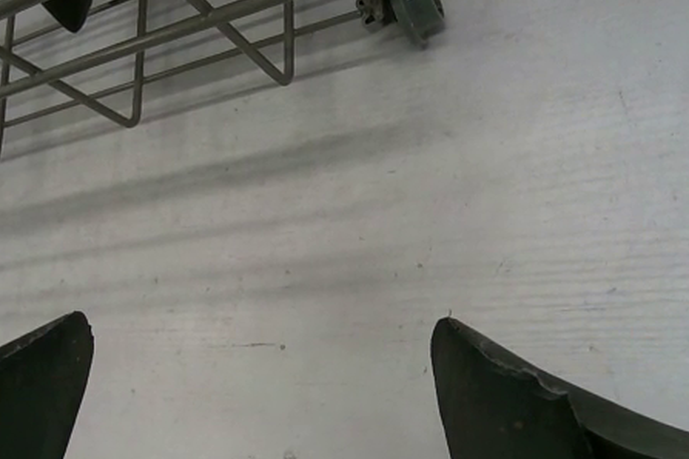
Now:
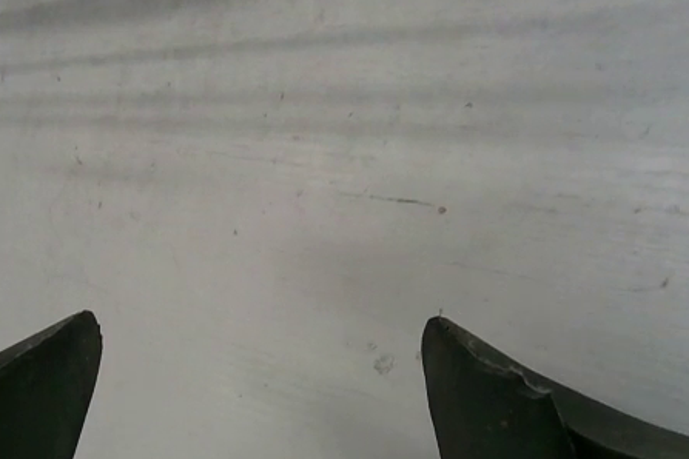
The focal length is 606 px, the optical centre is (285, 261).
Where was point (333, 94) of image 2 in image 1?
[194, 275]
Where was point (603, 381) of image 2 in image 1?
[406, 444]
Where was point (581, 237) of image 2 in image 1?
[373, 349]
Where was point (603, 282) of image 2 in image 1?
[392, 377]
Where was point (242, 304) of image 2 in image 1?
[146, 447]
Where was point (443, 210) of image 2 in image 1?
[283, 347]
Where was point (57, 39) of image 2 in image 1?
out of view
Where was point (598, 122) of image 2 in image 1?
[367, 273]
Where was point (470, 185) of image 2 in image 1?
[298, 326]
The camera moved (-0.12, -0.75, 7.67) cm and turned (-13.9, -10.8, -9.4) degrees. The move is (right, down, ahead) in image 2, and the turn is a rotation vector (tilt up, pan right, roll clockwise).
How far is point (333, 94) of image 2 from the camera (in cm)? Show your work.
Same point in image 1: (194, 275)
Lens distortion: small
With the camera's turn undone = (194, 275) rotated by (13.9, 10.8, 9.4) degrees = (319, 121)
Shift in y = 121 - 94 = 27 px
Pixels from centre = 121 - 261 = -140 px
Depth = (focal length * move down - pixels from centre * move ahead) / shift = (606 * (-0.75) - (-140) * 7.67) / 27 = (-454.5 - (-1073.8)) / 27 = 619.3 / 27 = 22.9 cm
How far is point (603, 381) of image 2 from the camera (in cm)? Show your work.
Same point in image 1: (406, 444)
Lens distortion: small
With the camera's turn undone = (406, 444) rotated by (13.9, 10.8, 9.4) degrees = (502, 324)
Shift in x = 502 - 603 = -101 px
Pixels from centre = 502 - 285 = 217 px
Depth = (focal length * move right - pixels from centre * move ahead) / shift = (606 * (-0.12) - 217 * 7.67) / (-101) = (-72.72 - 1664.39) / (-101) = -1737.11 / (-101) = 17.2 cm
